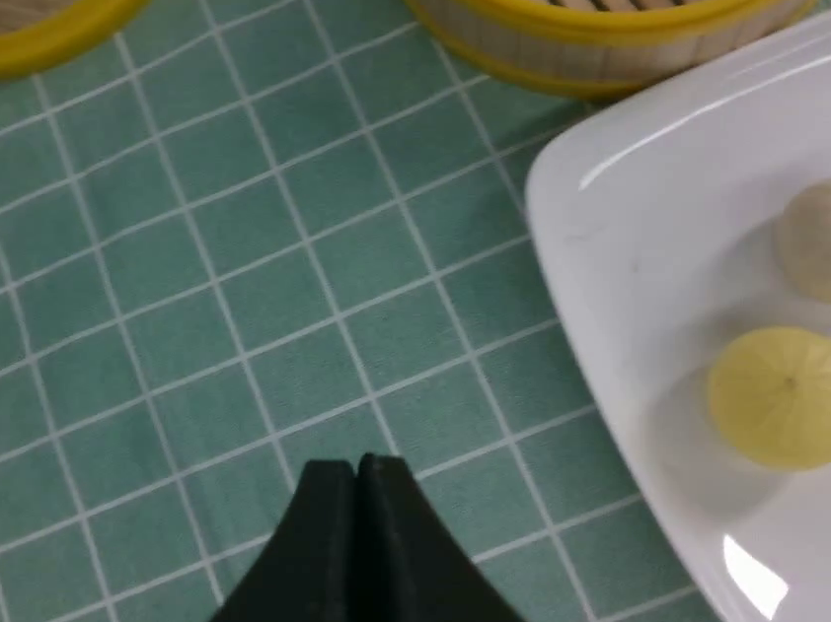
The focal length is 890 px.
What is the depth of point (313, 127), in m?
0.431
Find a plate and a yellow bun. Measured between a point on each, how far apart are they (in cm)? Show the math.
Plate: pixel (626, 223), depth ~ 38.4 cm
Yellow bun: pixel (789, 398), depth ~ 32.4 cm
Offset across the image ~ 7.8 cm
Depth offset = 38.4 - 32.4 = 6.0 cm
Total distance = sqrt(offset across the image**2 + depth offset**2) = sqrt(7.8**2 + 6.0**2) = 9.8 cm
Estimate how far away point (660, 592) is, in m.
0.359
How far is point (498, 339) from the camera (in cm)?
39.3
